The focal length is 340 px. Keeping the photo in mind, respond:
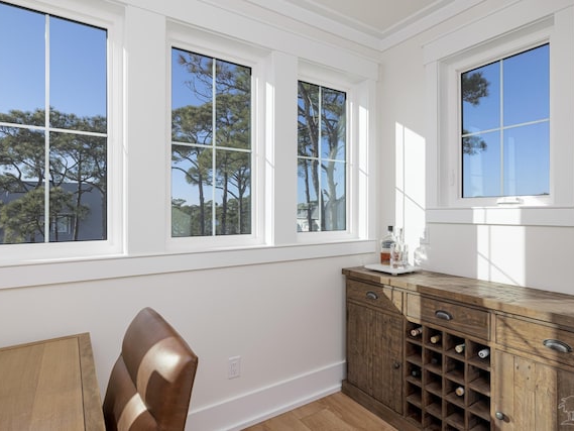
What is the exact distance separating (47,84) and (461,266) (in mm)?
2484

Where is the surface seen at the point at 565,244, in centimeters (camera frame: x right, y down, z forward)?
(139, 15, 167)

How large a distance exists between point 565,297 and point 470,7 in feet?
5.74

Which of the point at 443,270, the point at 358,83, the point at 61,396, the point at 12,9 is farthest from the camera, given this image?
the point at 358,83

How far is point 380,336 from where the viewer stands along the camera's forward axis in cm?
213

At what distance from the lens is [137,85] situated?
1.72 meters

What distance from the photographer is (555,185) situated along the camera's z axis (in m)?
1.71

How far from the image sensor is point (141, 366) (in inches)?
39.1

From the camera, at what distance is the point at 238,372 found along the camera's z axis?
2027 millimetres

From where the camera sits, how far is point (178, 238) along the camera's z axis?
194 cm

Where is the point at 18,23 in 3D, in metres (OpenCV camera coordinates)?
(-1.22, -0.87, 1.57)

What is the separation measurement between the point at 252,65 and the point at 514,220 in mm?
1817

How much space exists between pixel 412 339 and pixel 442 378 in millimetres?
242

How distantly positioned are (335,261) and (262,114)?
44.8 inches

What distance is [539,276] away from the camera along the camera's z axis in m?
1.76

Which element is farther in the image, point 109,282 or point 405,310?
point 405,310

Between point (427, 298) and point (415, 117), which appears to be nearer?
point (427, 298)

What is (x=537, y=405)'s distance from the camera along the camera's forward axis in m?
1.40

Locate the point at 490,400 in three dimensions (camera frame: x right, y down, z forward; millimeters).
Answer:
(961, 870, 1577)

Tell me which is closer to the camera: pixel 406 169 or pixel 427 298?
pixel 427 298

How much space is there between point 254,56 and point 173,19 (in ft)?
1.79

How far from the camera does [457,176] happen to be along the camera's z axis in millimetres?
2236

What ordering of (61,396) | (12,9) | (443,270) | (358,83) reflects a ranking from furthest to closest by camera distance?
1. (358,83)
2. (443,270)
3. (12,9)
4. (61,396)
